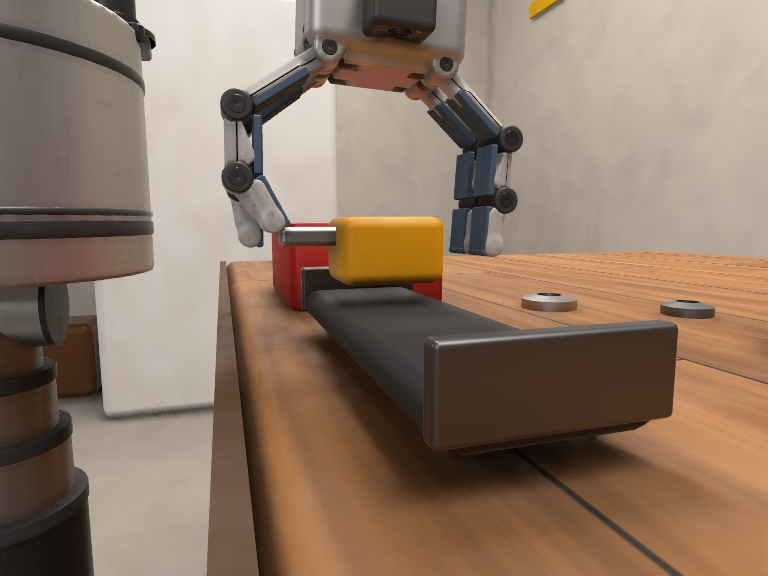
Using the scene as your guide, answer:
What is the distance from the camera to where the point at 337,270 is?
0.270 m

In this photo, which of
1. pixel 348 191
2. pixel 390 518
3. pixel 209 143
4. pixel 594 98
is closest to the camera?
pixel 390 518

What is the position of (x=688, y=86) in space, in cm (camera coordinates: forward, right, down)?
(292.5, 172.4, -114.1)

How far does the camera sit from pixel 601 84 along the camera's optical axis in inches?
141.10

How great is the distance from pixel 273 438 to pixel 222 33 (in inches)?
102.54

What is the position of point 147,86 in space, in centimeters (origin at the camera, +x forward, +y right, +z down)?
(230.2, -105.4, -89.8)

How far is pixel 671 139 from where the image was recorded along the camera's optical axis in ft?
10.004

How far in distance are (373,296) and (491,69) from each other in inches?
207.22

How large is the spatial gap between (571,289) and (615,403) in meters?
0.421

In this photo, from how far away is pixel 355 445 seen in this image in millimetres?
164

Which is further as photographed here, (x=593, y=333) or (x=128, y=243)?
(x=128, y=243)

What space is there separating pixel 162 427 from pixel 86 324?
31.68 inches

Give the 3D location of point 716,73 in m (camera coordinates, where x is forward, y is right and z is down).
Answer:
(2.758, 1.775, -1.145)

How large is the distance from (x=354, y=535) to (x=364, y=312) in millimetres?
137

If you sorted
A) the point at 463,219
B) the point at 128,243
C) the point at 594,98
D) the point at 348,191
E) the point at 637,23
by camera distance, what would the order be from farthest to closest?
the point at 348,191
the point at 594,98
the point at 637,23
the point at 128,243
the point at 463,219

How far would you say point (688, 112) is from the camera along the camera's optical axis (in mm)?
2932

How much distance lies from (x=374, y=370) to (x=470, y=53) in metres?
5.338

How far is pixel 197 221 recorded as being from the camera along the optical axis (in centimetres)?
243.1

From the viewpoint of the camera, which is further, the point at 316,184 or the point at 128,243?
the point at 316,184

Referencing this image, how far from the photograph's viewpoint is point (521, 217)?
4.607 m

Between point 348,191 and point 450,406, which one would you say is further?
point 348,191

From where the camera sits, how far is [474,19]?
491.1 centimetres

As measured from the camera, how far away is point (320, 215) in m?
2.599
